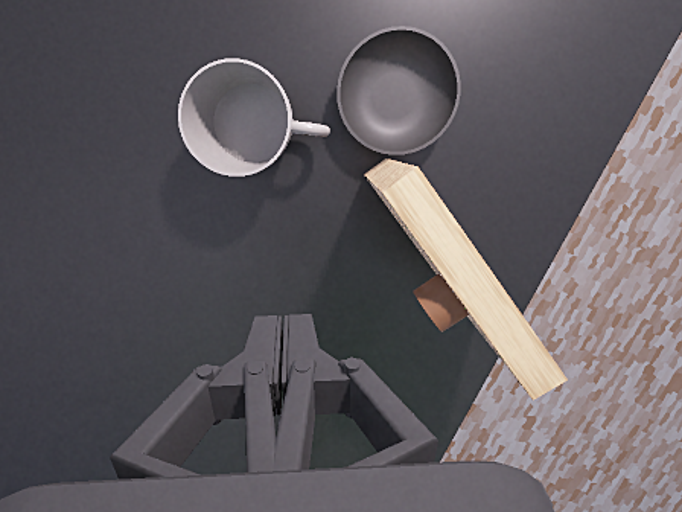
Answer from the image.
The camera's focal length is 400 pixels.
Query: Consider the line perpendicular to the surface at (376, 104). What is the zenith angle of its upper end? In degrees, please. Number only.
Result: 0
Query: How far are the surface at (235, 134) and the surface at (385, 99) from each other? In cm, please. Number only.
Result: 15.7
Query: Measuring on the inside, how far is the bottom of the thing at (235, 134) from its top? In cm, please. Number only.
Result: 7.3
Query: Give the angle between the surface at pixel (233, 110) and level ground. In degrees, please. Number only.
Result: 0
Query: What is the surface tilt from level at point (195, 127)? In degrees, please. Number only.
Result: 85
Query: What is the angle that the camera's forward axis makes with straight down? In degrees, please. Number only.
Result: 16
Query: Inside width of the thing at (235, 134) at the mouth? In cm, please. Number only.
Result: 9.1
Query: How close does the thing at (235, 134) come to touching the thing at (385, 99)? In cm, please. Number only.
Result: 1.6
